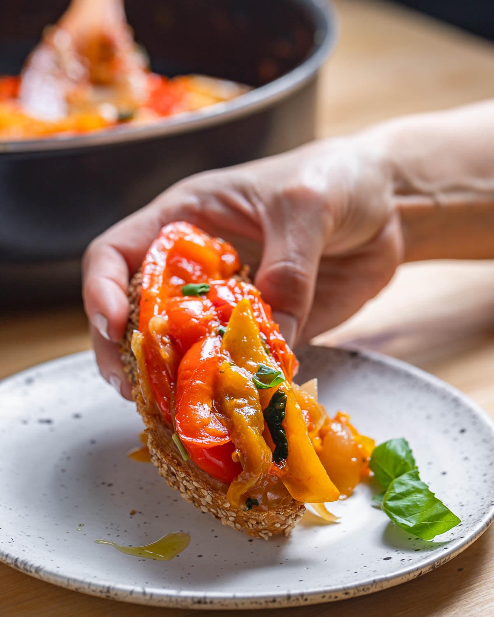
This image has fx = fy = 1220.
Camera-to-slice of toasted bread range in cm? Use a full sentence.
Measured from the camera, the slice of toasted bread is 47.7 cm away.
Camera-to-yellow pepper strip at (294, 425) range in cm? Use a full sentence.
Measured from the camera, the yellow pepper strip at (294, 425) is 45.8 cm away.
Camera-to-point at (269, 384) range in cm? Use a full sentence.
Measured from the camera, the point at (269, 384) is 46.1 cm away.
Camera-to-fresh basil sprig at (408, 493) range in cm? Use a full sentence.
Measured from the camera, the fresh basil sprig at (408, 493) is 47.3 cm away.
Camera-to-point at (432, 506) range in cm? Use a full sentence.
Measured from the camera, the point at (432, 506) is 46.2 cm away.
